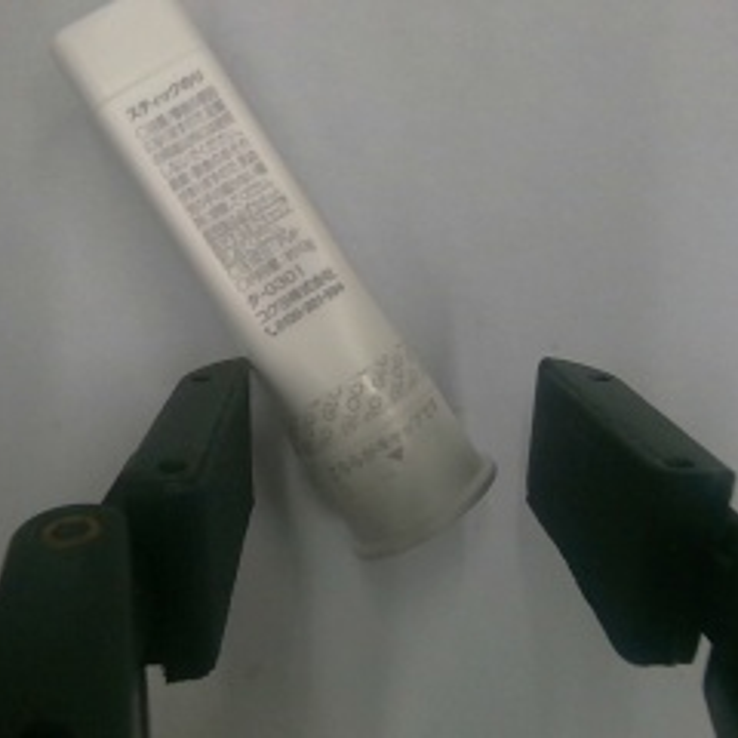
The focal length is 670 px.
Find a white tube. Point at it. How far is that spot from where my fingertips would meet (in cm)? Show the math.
Where the fingertips would meet: pixel (372, 407), depth ≈ 11.2 cm
White tube: pixel (269, 278), depth ≈ 9.6 cm
Ahead = object depth − fingertip depth = 9.6 − 11.2 = -1.6 cm
Right of the fingertips ≈ -1.6 cm
Down from the fingertips ≈ -1.9 cm
Total distance = √(ahead² + right² + down²) = √((-1.6)² + (-1.6)² + (-1.9)²) = 3.0 cm
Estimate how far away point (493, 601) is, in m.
0.13
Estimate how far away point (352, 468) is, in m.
0.10
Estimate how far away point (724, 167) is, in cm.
12.9
